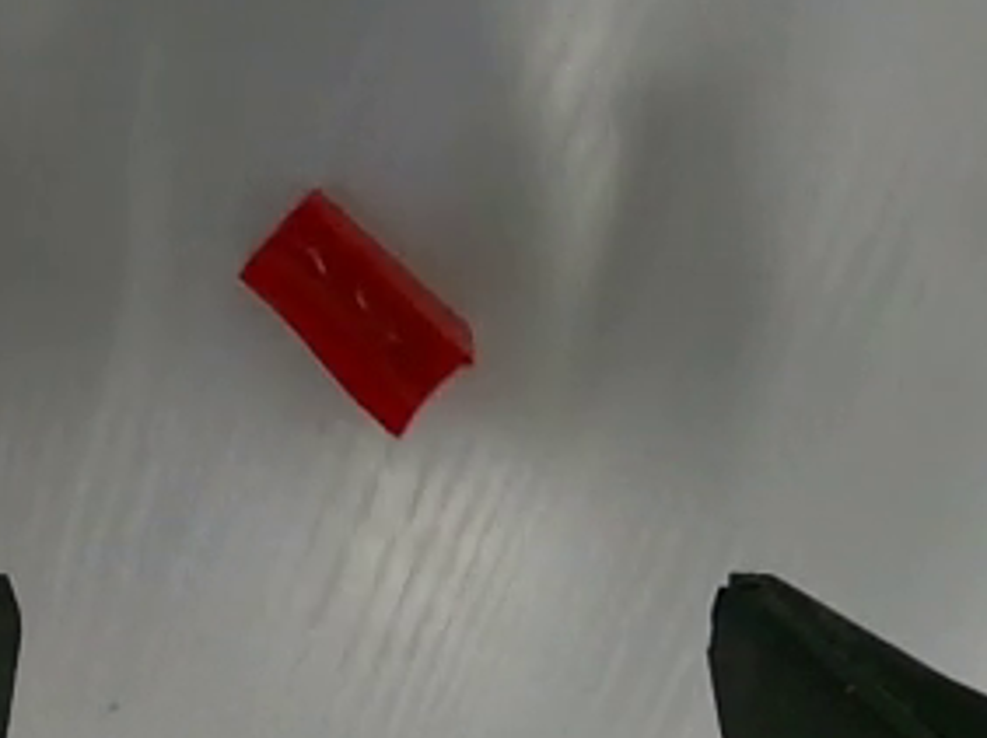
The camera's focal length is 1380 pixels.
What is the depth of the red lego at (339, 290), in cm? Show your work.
Physical size ≈ 3.2 cm
Endpoints: (276, 227), (437, 388)
Apparent size = √((437 − 276)² + (388 − 227)²) = 228 px
Distance from the camera = focal length × physical size / apparent size = 1380 × 3.2 / 228 = 19.4 cm
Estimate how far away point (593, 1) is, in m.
0.189
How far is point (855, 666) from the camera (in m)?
0.116
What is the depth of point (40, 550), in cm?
21.6
